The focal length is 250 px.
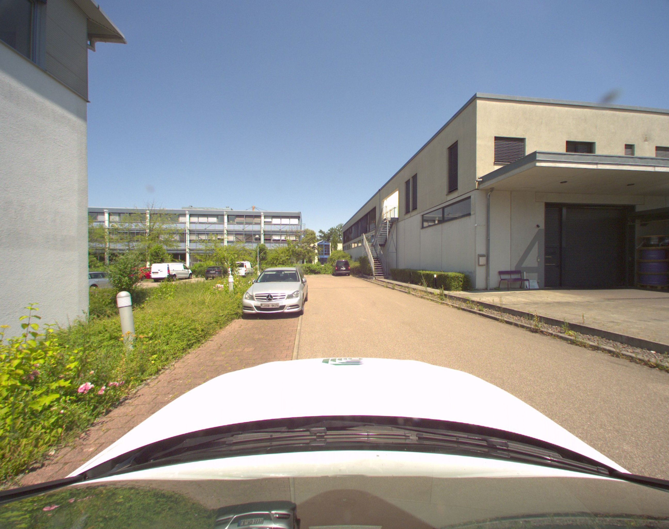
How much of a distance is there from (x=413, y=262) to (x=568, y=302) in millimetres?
10869

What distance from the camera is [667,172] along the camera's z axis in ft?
31.5

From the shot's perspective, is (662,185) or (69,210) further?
(662,185)

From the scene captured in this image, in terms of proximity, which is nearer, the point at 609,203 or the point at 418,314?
the point at 418,314

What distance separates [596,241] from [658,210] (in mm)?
2362

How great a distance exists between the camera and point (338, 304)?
9.45 meters

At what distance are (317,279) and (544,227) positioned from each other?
17.9 m

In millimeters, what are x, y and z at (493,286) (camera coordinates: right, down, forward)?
(7328, 1103, 11920)

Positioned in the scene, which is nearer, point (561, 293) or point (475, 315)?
point (475, 315)

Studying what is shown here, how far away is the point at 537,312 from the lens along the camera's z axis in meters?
6.68

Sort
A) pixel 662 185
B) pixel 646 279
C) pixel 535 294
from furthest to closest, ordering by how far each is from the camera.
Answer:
1. pixel 646 279
2. pixel 662 185
3. pixel 535 294

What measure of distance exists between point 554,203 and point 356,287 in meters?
11.3

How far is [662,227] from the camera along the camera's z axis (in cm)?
1306

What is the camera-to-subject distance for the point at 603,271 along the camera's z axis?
1310cm

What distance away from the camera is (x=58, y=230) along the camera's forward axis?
21.5 ft

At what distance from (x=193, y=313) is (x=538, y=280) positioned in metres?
14.5

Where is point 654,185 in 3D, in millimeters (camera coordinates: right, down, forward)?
(14027, -3424, 11137)

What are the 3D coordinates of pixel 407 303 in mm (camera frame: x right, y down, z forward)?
(2658, 1532, 9717)

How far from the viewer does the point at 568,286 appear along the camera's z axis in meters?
12.8

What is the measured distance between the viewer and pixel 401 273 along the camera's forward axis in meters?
18.0

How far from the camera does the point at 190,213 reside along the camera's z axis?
4098 centimetres

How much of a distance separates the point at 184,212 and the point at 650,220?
50222 mm

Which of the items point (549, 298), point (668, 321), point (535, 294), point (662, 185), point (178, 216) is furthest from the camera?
point (178, 216)
